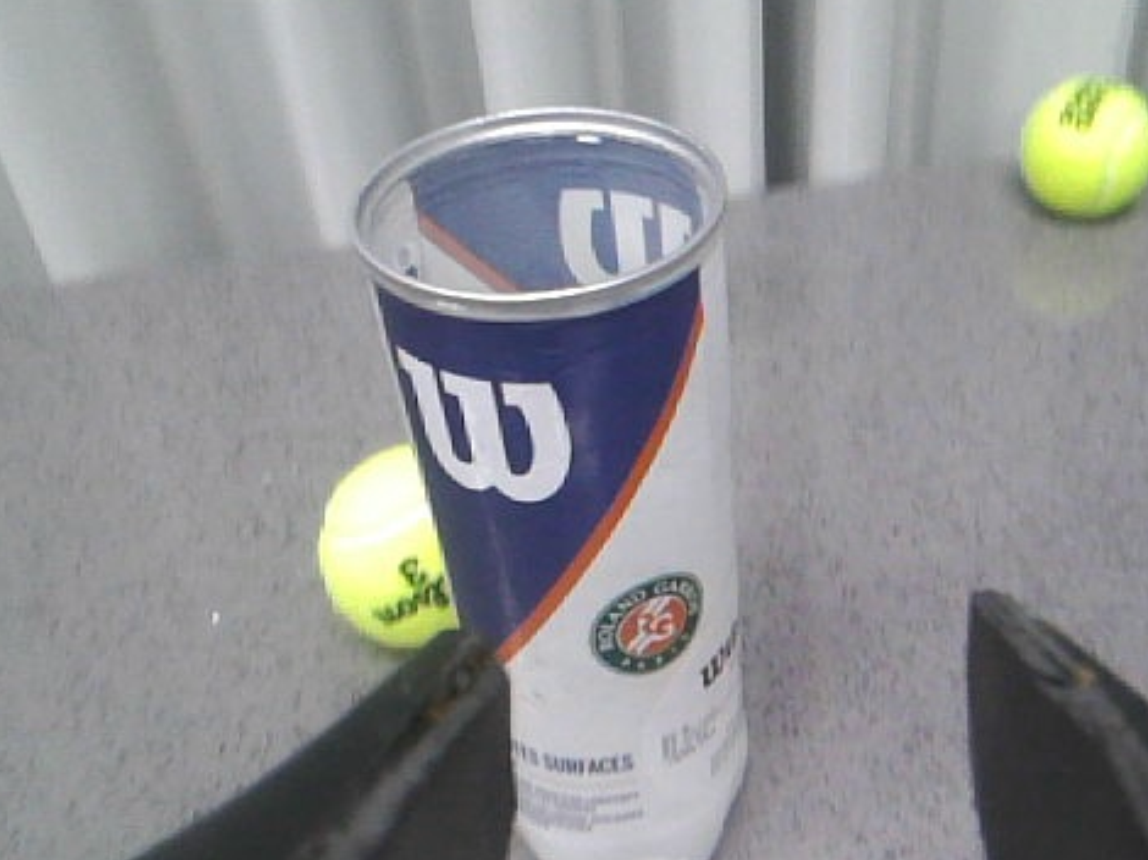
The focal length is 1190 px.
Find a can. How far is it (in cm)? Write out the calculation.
Position in the image: (543, 247)
Endpoints: (434, 509), (732, 497)
Size in pixels = √((732 − 434)² + (509 − 497)²) = 298 px
Actual size ≈ 6.5 cm
Distance from the camera = focal length × actual size ÷ size in pixels = 1190 × 6.5 ÷ 298 = 26.0 cm
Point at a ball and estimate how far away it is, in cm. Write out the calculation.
Position in the image: (1090, 138)
Endpoints: (1089, 76), (1089, 218)
Size in pixels = 218 − 76 = 142 px
Actual size ≈ 7.0 cm
Distance from the camera = focal length × actual size ÷ size in pixels = 1190 × 7.0 ÷ 142 = 58.7 cm
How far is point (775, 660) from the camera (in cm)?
41.1
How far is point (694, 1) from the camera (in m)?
0.602
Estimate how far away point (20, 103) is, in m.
0.569
